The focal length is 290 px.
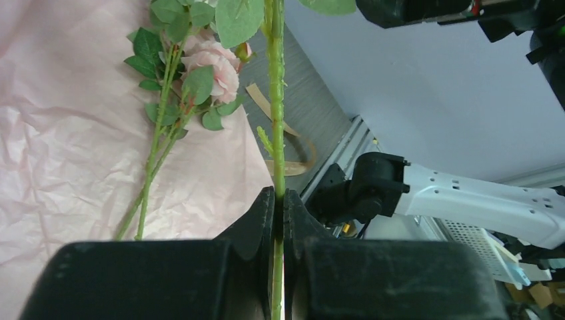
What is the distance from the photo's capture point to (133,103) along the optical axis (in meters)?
0.332

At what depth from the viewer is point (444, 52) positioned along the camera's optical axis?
0.567 m

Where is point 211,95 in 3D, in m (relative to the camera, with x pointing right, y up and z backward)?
(-0.088, 0.082, -0.359)

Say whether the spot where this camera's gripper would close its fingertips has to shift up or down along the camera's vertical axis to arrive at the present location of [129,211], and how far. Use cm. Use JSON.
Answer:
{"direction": "down", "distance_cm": 3.4}

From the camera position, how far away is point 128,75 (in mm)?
341

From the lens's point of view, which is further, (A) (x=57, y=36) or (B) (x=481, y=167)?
(B) (x=481, y=167)

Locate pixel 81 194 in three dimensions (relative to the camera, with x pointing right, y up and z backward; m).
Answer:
(-0.189, -0.032, -0.268)

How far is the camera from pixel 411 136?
690mm

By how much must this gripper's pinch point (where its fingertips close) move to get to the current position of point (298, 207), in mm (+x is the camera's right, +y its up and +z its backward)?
(10, 0, 33)

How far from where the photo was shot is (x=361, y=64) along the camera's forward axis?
25.72 inches

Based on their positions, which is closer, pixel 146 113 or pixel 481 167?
pixel 146 113

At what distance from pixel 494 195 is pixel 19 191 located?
507 millimetres

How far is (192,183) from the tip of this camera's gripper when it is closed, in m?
0.226

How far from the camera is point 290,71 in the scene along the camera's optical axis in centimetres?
58.3

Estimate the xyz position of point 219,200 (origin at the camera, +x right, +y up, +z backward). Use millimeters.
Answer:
(-80, -51, -367)

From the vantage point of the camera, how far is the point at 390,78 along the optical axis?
25.21 inches

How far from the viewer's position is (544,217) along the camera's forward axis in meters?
0.341

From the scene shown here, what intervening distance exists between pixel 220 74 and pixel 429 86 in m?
0.470

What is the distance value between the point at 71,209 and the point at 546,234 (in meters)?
0.520

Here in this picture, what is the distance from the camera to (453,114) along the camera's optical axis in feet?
2.033

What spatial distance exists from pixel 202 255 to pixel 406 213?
1.324 feet

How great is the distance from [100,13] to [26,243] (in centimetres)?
27.3

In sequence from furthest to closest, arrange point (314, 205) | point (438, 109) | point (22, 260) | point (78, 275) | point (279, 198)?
point (438, 109)
point (314, 205)
point (22, 260)
point (279, 198)
point (78, 275)

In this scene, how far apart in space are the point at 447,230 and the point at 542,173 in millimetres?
230

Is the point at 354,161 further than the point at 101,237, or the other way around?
the point at 354,161

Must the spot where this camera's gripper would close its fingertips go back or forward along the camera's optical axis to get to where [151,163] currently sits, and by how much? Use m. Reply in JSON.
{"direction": "forward", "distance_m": 0.162}

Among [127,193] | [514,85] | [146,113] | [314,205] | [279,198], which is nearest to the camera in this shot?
[279,198]
